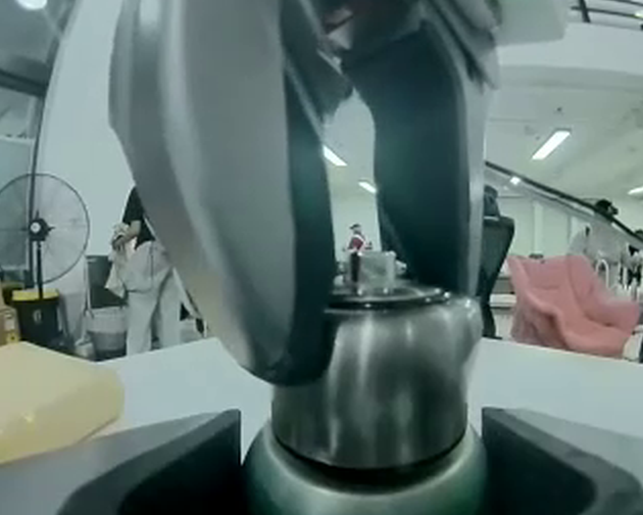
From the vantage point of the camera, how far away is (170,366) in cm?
35.0

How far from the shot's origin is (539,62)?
2200 millimetres

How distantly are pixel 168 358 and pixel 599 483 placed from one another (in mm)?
437

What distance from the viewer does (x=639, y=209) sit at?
3.193 metres

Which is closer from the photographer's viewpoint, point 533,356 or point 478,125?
point 478,125

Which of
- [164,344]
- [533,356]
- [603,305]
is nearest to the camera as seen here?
[533,356]

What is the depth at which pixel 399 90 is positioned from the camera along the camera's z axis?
0.104 m

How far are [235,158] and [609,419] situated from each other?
311mm

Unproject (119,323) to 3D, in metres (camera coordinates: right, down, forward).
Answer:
(-1.579, 0.500, 2.183)

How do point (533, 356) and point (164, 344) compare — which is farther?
point (164, 344)

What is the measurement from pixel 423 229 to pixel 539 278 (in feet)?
7.323

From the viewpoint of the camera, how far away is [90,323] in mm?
2160

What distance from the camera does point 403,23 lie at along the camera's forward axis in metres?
0.088

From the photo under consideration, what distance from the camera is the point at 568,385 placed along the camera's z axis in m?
0.245

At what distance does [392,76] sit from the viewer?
4.02 inches

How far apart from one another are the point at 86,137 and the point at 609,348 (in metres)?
4.295

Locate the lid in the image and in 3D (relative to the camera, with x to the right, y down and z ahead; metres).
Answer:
(386,364), at (0.010, 0.017, 0.045)

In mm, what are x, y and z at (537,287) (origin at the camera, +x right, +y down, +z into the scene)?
(1448, 194, 1767)
